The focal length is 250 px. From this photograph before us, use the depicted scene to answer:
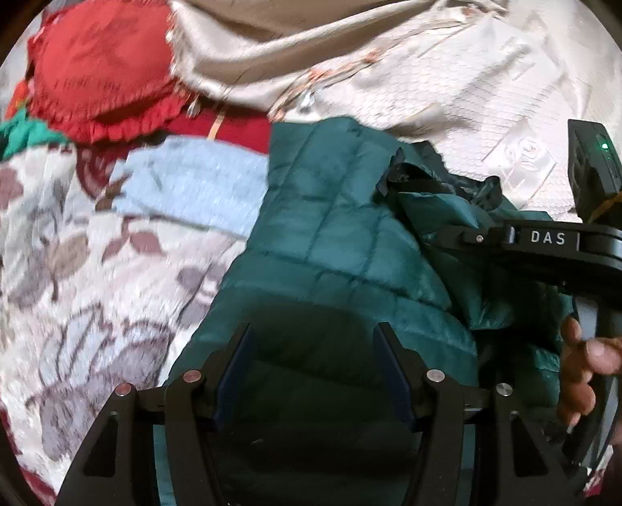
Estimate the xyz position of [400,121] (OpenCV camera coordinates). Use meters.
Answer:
(0.118, -0.179, 0.286)

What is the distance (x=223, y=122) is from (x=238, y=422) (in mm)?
388

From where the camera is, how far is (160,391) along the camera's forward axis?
0.219 feet

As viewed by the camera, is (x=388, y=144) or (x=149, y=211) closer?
(x=149, y=211)

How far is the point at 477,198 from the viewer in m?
0.285

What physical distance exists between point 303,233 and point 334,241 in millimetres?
26

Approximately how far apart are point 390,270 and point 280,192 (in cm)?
11.7

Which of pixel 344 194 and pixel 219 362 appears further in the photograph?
pixel 344 194

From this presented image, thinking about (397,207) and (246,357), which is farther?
(397,207)

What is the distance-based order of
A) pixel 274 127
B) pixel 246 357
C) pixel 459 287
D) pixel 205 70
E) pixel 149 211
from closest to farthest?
1. pixel 246 357
2. pixel 459 287
3. pixel 149 211
4. pixel 274 127
5. pixel 205 70

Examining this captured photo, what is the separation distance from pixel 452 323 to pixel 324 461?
5.96 inches

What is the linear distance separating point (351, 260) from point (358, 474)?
0.149 meters

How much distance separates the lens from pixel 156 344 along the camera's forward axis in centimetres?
12.7

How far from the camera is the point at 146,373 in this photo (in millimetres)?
111

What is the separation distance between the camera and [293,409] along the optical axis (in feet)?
0.357

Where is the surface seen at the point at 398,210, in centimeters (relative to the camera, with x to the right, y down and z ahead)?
(8.3, -4.1, 22.5)

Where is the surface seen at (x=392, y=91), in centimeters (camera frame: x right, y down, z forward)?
(11.5, -23.3, 28.8)

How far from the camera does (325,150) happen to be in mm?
236

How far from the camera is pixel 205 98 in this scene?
31.3 cm

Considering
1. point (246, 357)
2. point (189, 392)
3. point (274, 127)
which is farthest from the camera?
point (274, 127)

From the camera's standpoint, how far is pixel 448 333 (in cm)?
17.3

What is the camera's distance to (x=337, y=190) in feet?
0.745

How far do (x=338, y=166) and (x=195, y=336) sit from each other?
194 millimetres
